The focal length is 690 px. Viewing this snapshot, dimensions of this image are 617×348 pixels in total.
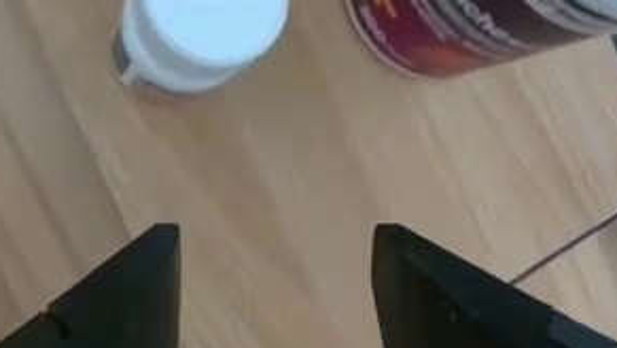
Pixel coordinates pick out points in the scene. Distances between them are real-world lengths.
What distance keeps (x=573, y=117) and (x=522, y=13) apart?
111 millimetres

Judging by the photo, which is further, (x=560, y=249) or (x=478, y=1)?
(x=560, y=249)

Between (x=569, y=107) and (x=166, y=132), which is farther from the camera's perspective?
(x=569, y=107)

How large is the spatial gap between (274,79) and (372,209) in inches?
2.16

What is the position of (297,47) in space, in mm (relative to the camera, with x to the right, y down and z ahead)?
(-4, -42, 230)

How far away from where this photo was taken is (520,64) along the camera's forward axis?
0.859 ft

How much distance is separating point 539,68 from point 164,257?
20.9 cm

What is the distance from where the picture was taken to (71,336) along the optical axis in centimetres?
6.7

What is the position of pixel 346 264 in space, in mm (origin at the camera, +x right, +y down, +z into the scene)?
(12, 30, 235)

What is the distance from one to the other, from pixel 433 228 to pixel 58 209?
0.13 meters

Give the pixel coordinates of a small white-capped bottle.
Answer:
(200, 5)

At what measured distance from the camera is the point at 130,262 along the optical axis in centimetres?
8.7

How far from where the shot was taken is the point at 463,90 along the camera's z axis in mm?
253

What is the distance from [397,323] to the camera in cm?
9.9

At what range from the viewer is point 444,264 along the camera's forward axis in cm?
9.2

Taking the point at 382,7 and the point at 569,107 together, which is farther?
the point at 569,107

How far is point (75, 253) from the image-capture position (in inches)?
9.46

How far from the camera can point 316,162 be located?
0.759ft
